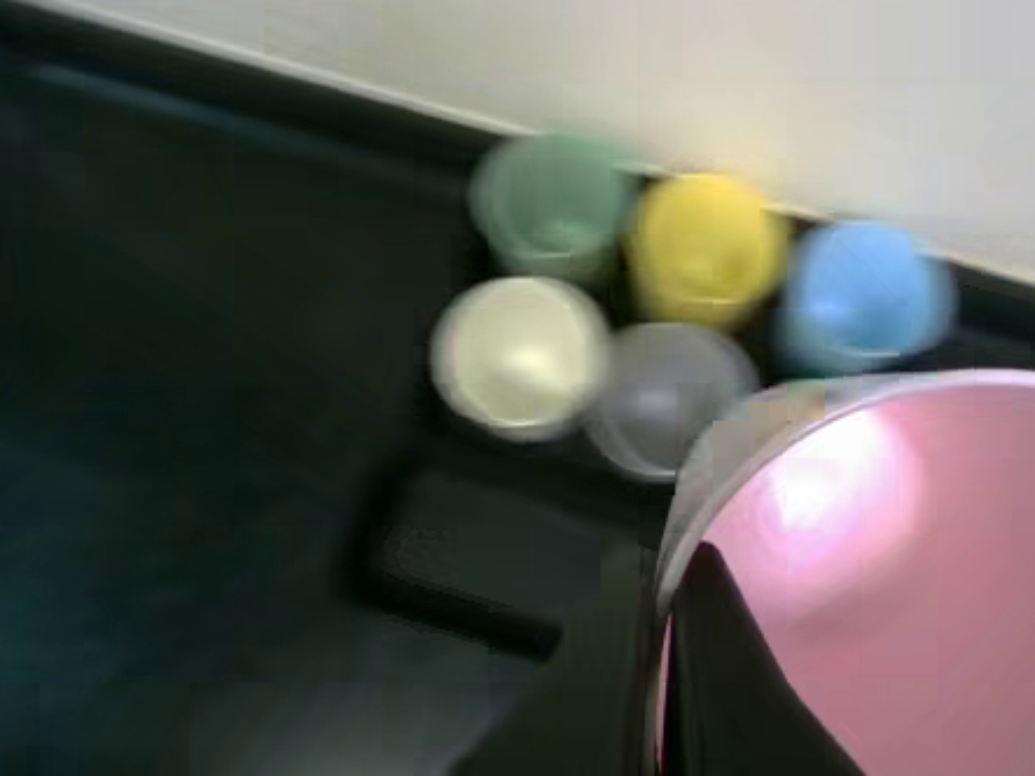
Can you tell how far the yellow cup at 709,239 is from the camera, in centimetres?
42.5
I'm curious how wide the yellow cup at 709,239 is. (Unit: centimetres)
8.7
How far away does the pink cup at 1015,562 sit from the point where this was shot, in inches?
5.2
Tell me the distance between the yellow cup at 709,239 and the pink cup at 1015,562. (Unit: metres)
0.311
